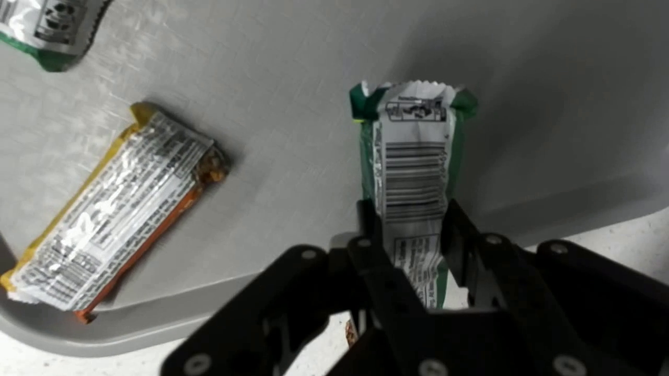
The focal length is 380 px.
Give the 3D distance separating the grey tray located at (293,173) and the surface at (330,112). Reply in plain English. The 3D distance between the grey tray located at (293,173) and the surface at (330,112) comes to 0.04 metres.
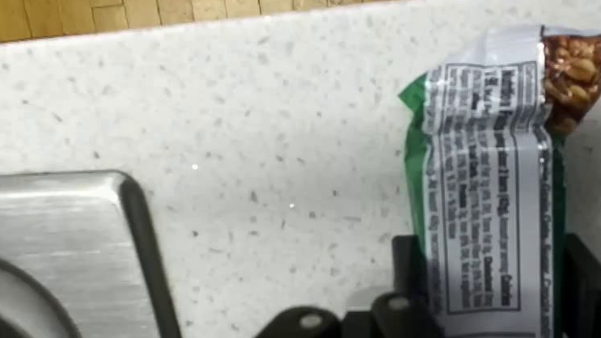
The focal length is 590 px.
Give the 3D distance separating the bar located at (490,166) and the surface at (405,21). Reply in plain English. The 3D distance between the bar located at (490,166) and the surface at (405,21) comes to 0.06 metres.
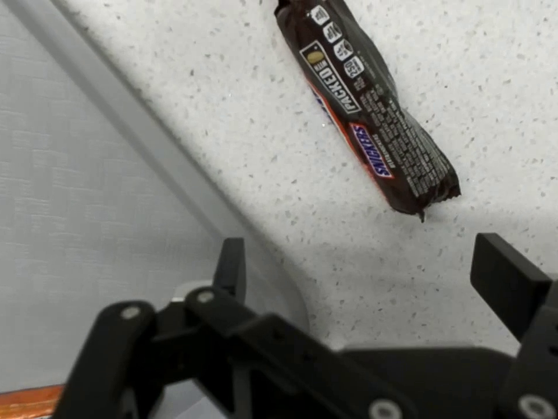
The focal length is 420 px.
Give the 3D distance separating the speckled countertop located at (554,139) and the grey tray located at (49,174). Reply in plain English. The 3D distance between the speckled countertop located at (554,139) and the grey tray located at (49,174) comes to 0.27 metres.
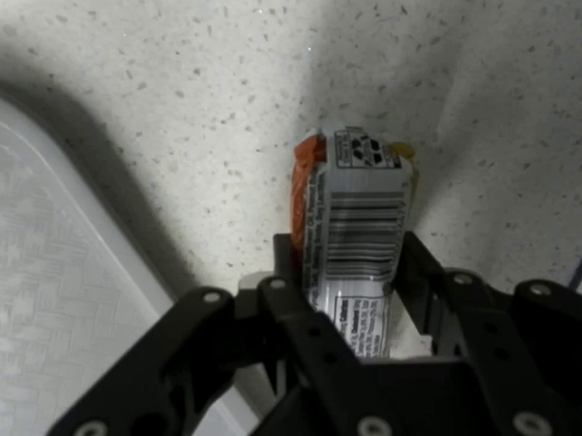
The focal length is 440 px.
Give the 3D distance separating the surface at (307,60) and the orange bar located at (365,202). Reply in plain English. The 3D distance between the surface at (307,60) and the orange bar located at (365,202) comes to 0.07 metres.
